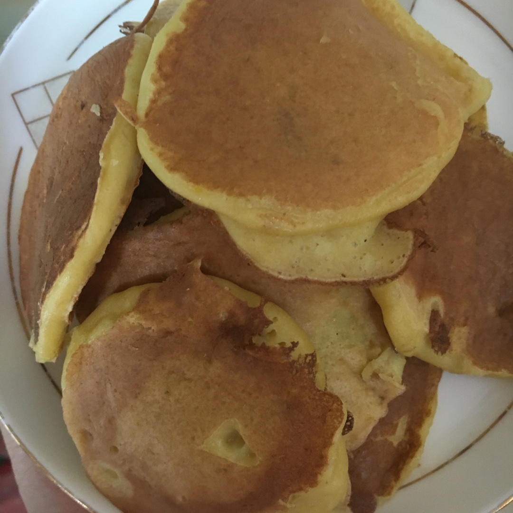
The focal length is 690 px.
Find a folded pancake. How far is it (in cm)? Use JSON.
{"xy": [78, 187], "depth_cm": 22.5}
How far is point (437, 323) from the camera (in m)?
0.234
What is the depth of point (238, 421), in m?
0.219
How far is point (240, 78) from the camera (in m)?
0.206
